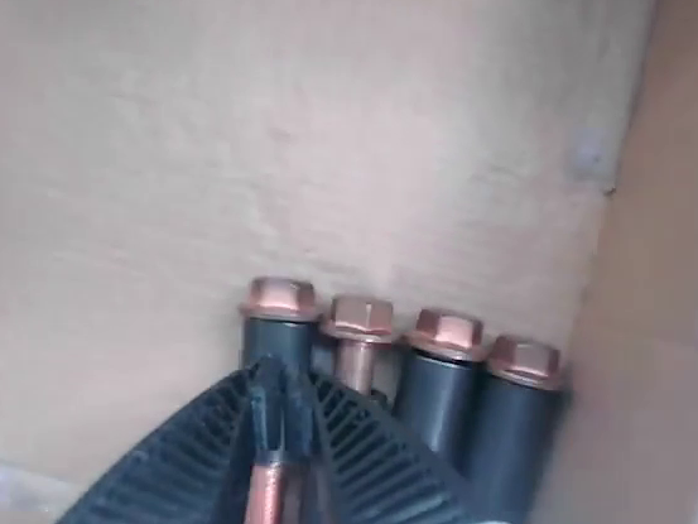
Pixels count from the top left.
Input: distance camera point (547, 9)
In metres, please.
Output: Around 0.157m
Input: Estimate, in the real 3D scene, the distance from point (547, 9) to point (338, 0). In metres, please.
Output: Around 0.057m
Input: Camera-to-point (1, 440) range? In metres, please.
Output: Around 0.163m
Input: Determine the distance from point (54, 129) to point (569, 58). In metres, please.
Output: Around 0.146m
